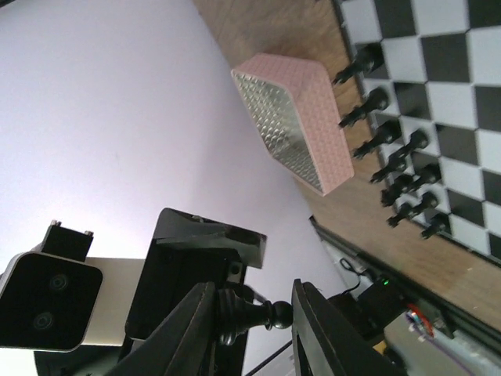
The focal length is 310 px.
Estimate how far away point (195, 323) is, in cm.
6.7
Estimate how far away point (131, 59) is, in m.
0.626
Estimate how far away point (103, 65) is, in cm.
61.4
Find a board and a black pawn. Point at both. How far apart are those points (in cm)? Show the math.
Board: at (439, 74), depth ≈ 19.6 cm
Black pawn: at (378, 101), depth ≈ 24.9 cm
Offset across the image ≈ 1.8 cm
Depth offset = 24.9 - 19.6 = 5.3 cm
Total distance = √(offset across the image² + depth offset²) = √(1.8² + 5.3²) = 5.6 cm
